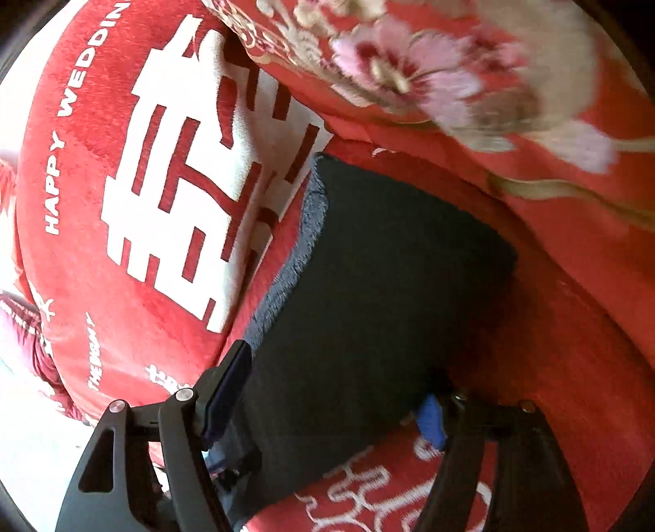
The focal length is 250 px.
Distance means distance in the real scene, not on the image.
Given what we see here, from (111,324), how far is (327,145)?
1.579 ft

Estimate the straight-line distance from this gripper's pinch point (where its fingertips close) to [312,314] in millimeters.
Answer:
32

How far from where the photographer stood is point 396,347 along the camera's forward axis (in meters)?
0.110

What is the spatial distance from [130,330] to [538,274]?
20.61 inches

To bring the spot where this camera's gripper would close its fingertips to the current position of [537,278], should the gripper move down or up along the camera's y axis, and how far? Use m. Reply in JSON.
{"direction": "up", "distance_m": 0.037}

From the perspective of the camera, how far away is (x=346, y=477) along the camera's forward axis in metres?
0.119

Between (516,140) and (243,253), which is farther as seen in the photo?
(243,253)

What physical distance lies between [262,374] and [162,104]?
0.302 meters

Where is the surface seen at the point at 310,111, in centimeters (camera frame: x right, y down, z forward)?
(-1.4, -19.0, 24.1)

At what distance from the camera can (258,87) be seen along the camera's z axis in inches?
7.82

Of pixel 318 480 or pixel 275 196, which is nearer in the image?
pixel 318 480

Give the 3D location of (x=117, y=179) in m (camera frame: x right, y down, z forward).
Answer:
(-0.265, -0.128, 0.226)

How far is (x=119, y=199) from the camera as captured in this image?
240 millimetres

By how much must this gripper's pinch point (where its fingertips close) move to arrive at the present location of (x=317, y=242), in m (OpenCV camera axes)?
(-0.005, -0.059, 0.029)

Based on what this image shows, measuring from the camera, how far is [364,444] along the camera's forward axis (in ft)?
0.379

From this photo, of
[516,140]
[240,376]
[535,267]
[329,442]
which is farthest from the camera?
[329,442]

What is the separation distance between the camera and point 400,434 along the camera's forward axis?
101 mm

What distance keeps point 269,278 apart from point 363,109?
208 millimetres

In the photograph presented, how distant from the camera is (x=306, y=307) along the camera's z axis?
0.163 metres

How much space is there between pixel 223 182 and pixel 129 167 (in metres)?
0.139

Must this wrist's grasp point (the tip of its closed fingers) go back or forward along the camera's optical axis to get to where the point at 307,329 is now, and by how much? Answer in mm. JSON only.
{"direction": "forward", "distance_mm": 30}

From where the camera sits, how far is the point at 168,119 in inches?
7.81

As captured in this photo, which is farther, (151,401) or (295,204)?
(151,401)

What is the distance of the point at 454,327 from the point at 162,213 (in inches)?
12.48

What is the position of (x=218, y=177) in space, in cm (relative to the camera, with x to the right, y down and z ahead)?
(-11.0, -10.7, 23.7)

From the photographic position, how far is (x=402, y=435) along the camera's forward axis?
3.97 inches

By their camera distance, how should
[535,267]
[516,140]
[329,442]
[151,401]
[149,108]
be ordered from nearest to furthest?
1. [516,140]
2. [535,267]
3. [329,442]
4. [149,108]
5. [151,401]
